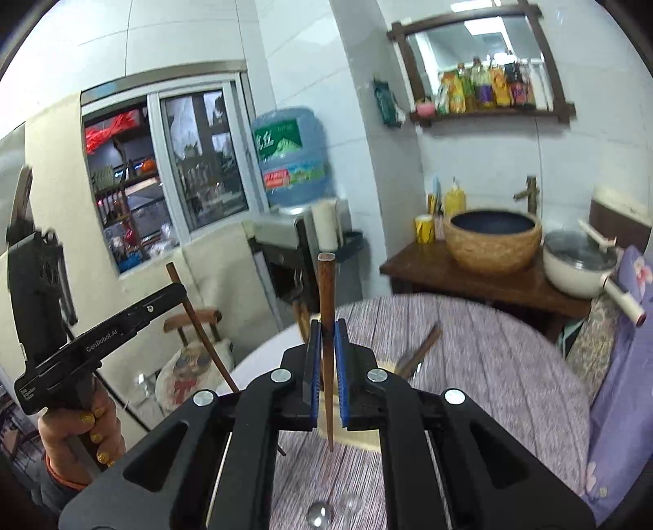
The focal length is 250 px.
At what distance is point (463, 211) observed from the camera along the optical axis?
899 millimetres

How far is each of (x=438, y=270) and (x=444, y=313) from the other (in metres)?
0.259

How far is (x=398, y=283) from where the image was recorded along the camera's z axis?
1.005m

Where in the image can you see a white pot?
[580, 265]

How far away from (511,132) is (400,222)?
0.649m

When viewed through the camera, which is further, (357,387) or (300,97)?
(300,97)

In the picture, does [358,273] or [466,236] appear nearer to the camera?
[466,236]

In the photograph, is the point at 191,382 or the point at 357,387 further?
the point at 191,382

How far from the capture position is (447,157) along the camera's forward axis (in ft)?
3.230

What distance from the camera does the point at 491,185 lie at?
0.889 m

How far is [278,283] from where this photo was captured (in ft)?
3.809

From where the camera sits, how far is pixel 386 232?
0.970m

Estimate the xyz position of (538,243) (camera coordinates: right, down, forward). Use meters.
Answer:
(0.687, -0.064, 0.600)

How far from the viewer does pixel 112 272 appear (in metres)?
0.702

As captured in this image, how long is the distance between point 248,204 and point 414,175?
77.8cm

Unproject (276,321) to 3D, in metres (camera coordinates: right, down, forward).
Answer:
(-0.262, 0.300, 1.266)

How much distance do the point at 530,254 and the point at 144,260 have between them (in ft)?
4.751

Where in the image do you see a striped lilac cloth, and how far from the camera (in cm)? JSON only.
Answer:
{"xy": [469, 367], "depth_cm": 42.1}

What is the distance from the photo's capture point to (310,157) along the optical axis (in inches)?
34.84

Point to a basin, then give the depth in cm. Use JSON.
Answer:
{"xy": [494, 241], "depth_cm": 61.6}
